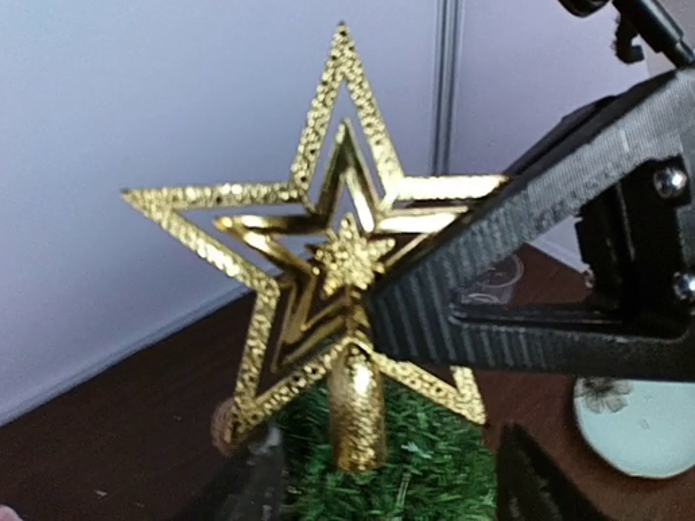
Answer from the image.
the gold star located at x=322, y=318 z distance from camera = 4 inches
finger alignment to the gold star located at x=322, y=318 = 1 inch to the left / 1 inch up
